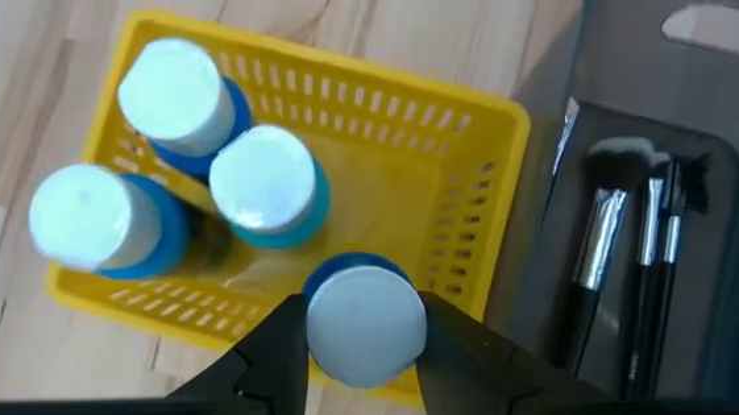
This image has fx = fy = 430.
In reality, the neighbour is 2.8 cm wide.
Of the blue bottle and the yellow tray, the one nearer the lens is the blue bottle.
The neighbour is at a depth of 10.8 cm.
